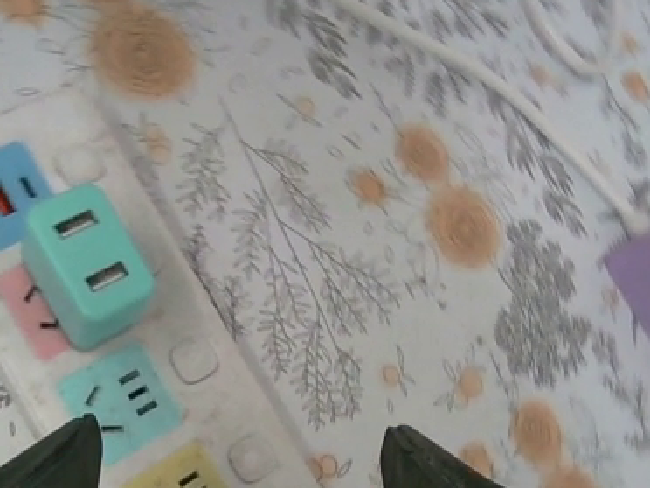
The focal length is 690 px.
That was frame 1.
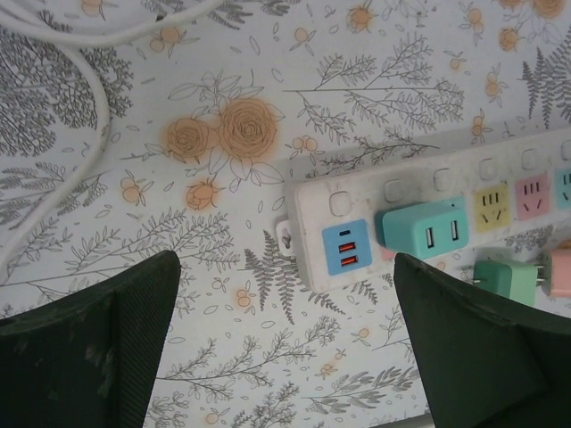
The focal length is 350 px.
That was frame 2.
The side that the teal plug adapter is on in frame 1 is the left.
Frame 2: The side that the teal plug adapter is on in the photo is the right.
